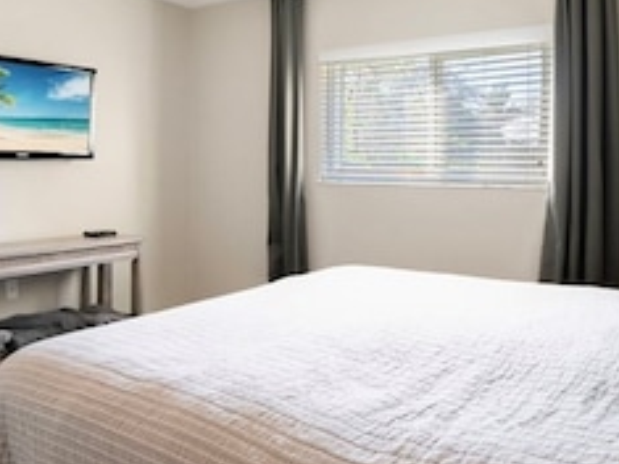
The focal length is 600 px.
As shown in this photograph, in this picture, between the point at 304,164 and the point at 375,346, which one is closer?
the point at 375,346

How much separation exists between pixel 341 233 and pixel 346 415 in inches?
116

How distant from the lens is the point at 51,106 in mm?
3771

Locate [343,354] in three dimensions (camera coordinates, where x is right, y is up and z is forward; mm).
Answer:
(90, -323, 1754)

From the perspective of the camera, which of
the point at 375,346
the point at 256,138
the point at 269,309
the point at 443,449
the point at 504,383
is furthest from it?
the point at 256,138

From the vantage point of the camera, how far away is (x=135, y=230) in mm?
4544

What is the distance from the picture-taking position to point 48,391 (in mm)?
1533

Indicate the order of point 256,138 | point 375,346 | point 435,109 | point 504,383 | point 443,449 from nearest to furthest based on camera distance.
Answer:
1. point 443,449
2. point 504,383
3. point 375,346
4. point 435,109
5. point 256,138

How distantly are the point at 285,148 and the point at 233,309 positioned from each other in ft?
7.41

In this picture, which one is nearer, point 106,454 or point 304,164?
point 106,454

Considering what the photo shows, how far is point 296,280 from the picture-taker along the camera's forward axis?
2.74m

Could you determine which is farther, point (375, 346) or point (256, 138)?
point (256, 138)

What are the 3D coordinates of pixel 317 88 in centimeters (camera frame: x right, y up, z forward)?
(5, 106, 420)

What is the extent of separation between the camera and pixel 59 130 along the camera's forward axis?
12.6 feet

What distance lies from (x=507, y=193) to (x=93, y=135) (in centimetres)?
277

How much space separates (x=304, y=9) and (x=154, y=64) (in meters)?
1.26

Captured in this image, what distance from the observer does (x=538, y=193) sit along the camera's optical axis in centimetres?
350

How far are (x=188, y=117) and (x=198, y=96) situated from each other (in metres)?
0.20

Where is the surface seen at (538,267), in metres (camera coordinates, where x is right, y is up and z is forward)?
(1.28, -0.16, 3.51)

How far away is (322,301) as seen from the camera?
2.36 m

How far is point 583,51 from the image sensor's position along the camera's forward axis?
3119 mm

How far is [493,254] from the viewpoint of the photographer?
12.0 feet

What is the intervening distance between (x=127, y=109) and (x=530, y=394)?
12.1ft
